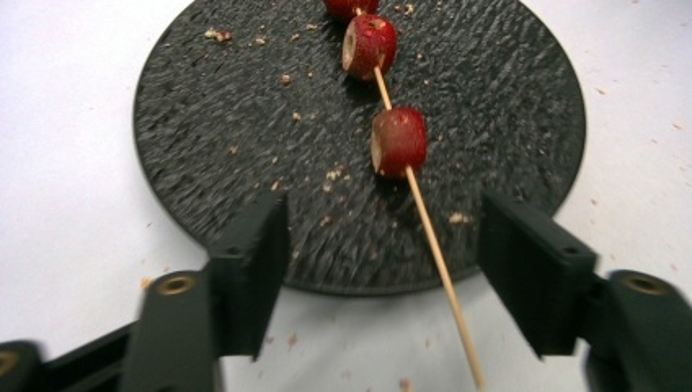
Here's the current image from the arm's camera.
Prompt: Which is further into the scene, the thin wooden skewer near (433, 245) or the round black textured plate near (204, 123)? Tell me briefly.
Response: The round black textured plate, by depth.

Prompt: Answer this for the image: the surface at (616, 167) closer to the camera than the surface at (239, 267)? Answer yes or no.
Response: No

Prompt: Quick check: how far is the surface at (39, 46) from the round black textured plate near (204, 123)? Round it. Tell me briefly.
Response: Straight line: 14 cm.

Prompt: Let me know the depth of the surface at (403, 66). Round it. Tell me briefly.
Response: It's 19 cm away.

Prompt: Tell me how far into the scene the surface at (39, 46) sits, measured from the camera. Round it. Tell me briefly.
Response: Looks like 21 cm.

